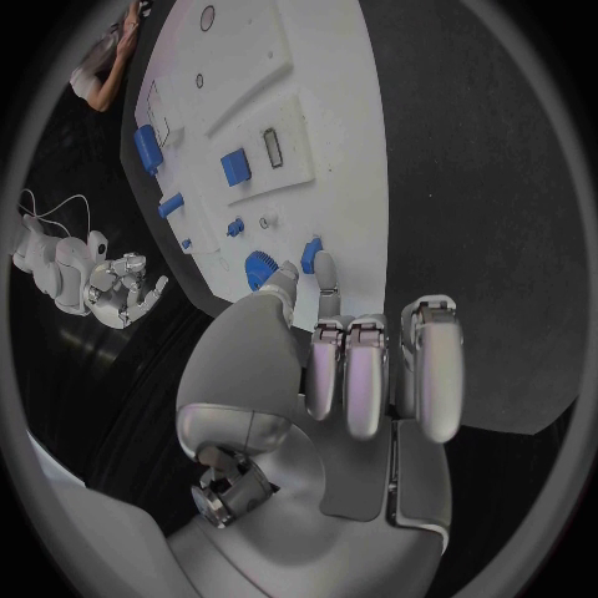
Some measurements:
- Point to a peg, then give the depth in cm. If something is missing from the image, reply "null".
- (313, 253), 13 cm
